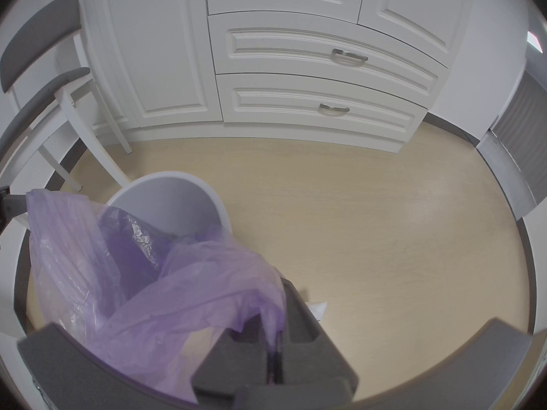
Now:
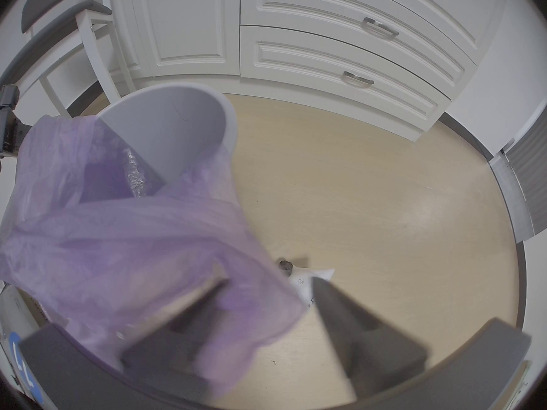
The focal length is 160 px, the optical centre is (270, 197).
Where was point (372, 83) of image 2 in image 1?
[348, 110]
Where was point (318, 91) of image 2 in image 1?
[298, 125]
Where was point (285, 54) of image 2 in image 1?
[262, 97]
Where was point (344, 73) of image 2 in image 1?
[320, 106]
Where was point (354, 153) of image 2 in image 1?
[339, 181]
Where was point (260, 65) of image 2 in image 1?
[240, 109]
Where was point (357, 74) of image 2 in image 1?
[333, 105]
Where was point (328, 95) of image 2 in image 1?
[308, 127]
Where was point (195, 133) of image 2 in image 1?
[193, 208]
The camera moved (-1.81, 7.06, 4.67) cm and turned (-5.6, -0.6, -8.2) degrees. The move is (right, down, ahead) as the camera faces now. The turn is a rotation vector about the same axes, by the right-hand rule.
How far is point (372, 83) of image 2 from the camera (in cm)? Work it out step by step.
Same point in image 1: (348, 110)
Lens distortion: too large to triangulate
Depth by eye ≈ 40.6 cm
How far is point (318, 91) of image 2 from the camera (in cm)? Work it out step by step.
Same point in image 1: (298, 125)
Lens distortion: too large to triangulate
Depth by eye ≈ 50.1 cm
